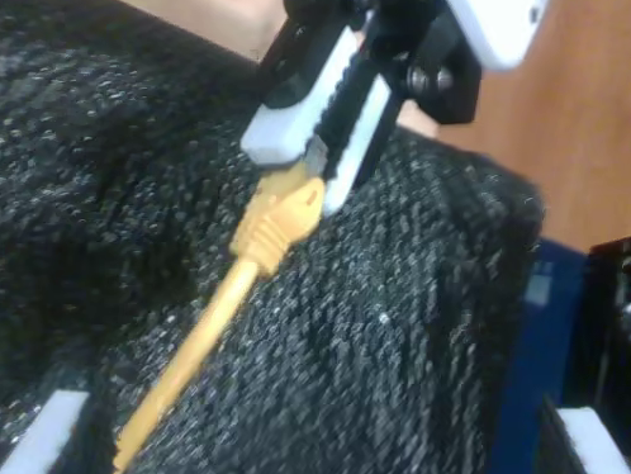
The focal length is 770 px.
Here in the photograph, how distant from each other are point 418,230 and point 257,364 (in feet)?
0.458

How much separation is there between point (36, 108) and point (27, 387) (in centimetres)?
16.6

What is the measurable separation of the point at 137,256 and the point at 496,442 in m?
0.294

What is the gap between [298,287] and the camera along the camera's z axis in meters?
0.503

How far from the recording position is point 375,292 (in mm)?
515

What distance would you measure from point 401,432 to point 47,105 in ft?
1.013

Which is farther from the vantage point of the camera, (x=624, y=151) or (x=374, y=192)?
(x=624, y=151)

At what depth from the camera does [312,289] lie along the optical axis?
1.658ft

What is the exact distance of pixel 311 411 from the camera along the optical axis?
1.677 ft

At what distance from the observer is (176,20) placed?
581 mm

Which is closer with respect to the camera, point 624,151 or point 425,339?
point 425,339

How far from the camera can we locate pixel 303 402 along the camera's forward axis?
51.0cm

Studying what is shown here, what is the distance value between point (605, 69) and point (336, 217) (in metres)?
1.110

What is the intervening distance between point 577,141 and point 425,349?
0.990 meters

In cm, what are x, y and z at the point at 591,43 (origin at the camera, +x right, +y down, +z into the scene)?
(51.3, -36.0, 143.0)

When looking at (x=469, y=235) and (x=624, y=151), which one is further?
(x=624, y=151)

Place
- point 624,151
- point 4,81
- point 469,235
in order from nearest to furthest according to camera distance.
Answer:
point 4,81
point 469,235
point 624,151

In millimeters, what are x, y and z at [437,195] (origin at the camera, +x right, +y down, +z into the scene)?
(84, -28, 528)

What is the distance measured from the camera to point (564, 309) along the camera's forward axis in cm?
61.3

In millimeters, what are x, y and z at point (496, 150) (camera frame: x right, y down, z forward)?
(314, -151, 1335)

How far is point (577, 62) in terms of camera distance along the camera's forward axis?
1415mm

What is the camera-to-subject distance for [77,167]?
1.555 ft

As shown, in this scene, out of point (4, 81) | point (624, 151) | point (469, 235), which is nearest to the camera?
point (4, 81)
